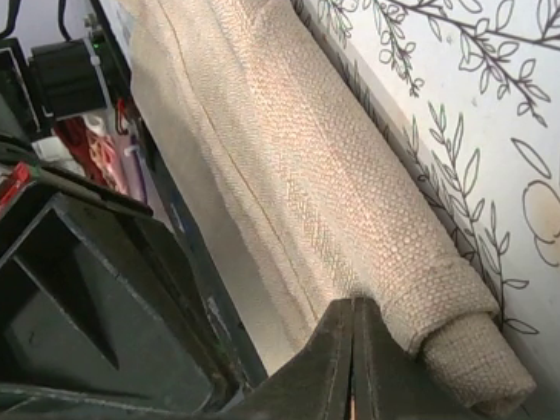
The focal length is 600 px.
Q: Is the spot at [209, 134] nearer to the camera than the spot at [373, 264], or the other way round?
A: the spot at [373, 264]
Q: Distance of the spot at [438, 223] from the lens in cm?
A: ~10.9 centimeters
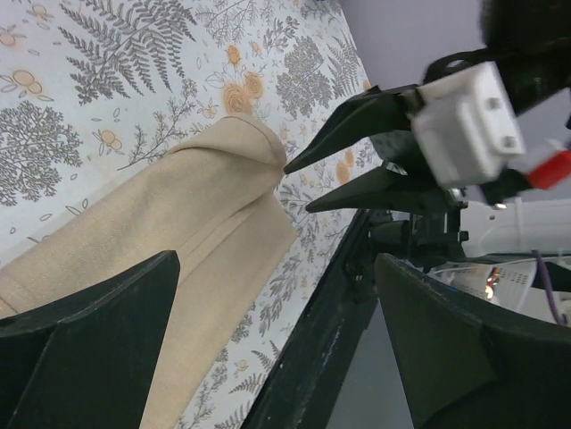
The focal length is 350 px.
Q: Is the spot at [428, 283] nearer to the camera than the spot at [337, 122], or the other way round?
A: the spot at [428, 283]
Q: Distance of the spot at [319, 369] from the lens in cm?
A: ~42.8 centimeters
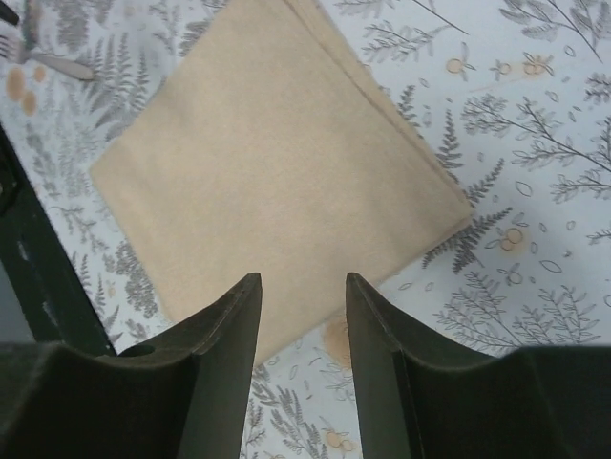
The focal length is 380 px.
Q: Is the spot at [537, 258] nearer to the camera than the spot at [352, 142], or the other way round?
A: the spot at [537, 258]
Q: Distance of the spot at [64, 225] from the lens in cm?
A: ~41.9 centimeters
